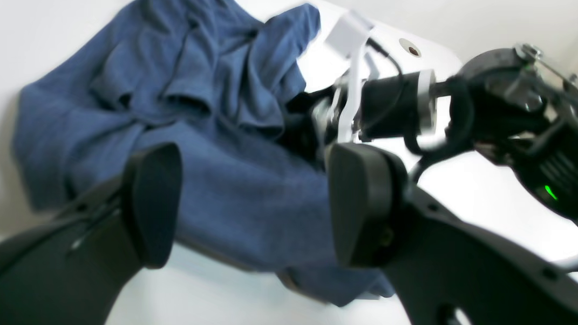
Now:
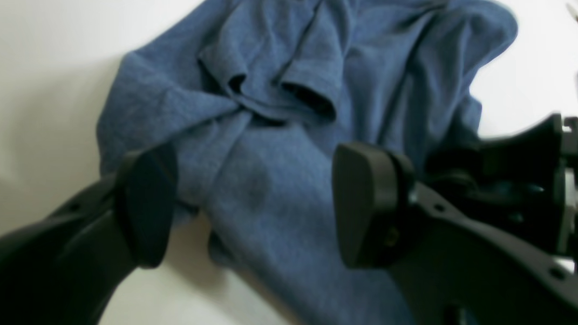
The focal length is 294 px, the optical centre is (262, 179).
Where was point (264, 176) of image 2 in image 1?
hidden
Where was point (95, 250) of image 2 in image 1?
on the gripper
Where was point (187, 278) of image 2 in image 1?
out of view
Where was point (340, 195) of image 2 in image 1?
on the gripper
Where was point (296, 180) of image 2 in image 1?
hidden
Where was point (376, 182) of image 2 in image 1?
on the gripper
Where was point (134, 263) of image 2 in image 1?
on the gripper
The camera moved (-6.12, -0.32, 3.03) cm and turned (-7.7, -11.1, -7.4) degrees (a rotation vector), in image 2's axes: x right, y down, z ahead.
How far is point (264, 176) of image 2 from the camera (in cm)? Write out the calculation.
Same point in image 1: hidden, so can't triangulate
Depth by eye ≈ 16.4 cm
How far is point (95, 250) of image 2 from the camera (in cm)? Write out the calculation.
Same point in image 1: it moves with the camera, so can't triangulate
Depth by eye ≈ 7.1 cm
